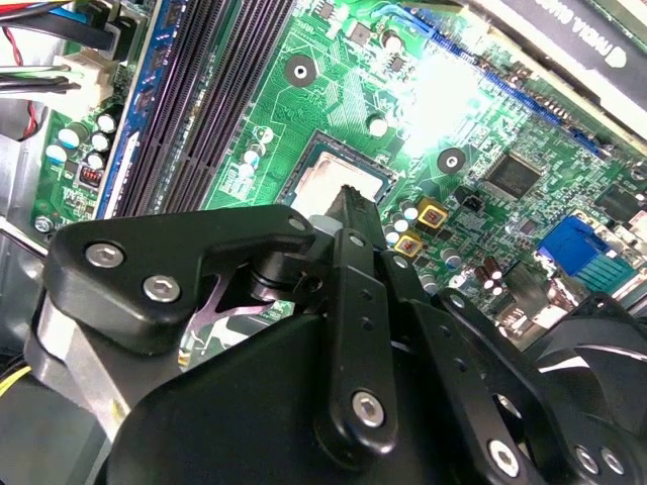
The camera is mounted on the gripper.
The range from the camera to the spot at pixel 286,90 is 0.158 metres.
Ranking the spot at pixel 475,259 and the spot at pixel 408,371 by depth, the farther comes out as the spot at pixel 475,259.
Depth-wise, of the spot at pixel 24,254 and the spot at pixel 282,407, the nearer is the spot at pixel 282,407.
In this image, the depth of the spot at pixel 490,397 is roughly 0.082 metres.
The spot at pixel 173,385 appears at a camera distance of 0.061 metres.
